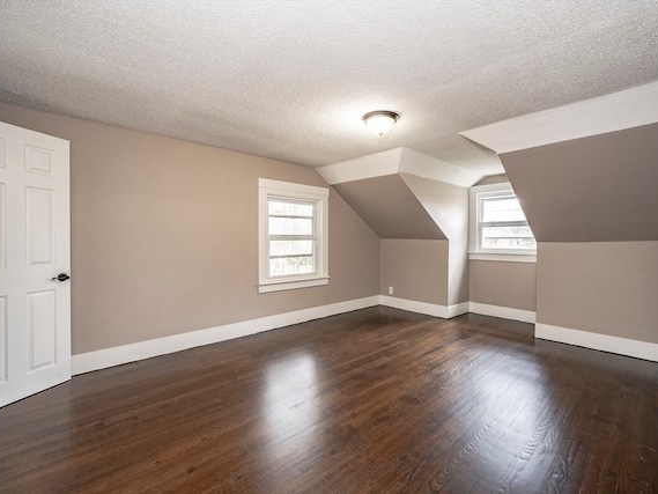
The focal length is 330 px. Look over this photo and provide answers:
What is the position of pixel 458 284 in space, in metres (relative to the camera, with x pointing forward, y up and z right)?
(5.31, -0.60, 2.10)

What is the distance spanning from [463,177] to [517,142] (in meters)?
1.95

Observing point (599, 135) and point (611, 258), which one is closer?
point (599, 135)

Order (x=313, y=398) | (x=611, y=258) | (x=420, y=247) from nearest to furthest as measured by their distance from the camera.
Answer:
(x=313, y=398) < (x=611, y=258) < (x=420, y=247)

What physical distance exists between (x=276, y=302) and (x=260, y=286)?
0.38 metres

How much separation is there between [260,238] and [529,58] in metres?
3.41

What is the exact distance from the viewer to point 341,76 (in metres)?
2.32

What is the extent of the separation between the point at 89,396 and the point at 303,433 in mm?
1840

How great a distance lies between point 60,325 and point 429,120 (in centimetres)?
374

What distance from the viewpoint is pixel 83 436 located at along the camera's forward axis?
7.23 feet

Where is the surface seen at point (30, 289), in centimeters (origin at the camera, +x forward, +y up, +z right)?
(276, -34, -238)

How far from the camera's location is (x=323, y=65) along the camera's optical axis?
2.17 m

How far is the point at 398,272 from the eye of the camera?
5.88 m

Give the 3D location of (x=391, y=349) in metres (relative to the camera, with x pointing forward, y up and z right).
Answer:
(3.75, -1.17, 0.71)

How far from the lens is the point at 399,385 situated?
285 cm

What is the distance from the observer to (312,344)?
157 inches

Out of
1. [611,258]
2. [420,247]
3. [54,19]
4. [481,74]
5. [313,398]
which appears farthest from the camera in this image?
[420,247]

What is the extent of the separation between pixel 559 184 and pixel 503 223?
6.06 ft

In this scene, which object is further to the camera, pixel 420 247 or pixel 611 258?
pixel 420 247

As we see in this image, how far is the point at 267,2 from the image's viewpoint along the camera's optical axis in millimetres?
1604

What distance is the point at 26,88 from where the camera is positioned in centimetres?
259

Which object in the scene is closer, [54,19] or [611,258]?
[54,19]

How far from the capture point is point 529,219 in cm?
391
